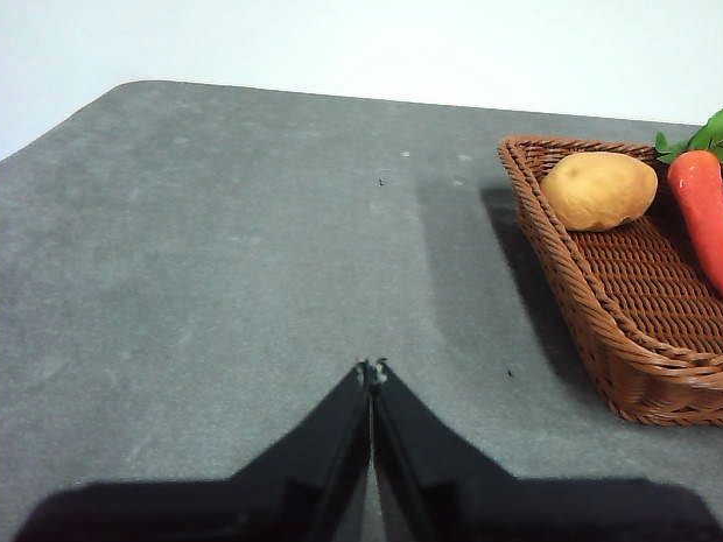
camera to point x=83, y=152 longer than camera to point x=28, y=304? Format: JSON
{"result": true}
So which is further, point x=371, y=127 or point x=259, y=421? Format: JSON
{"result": "point x=371, y=127"}
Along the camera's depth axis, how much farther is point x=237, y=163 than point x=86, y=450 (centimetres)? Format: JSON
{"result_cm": 26.6}
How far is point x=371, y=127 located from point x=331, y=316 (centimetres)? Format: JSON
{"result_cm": 35.5}
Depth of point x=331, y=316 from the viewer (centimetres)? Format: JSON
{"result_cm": 32.6}
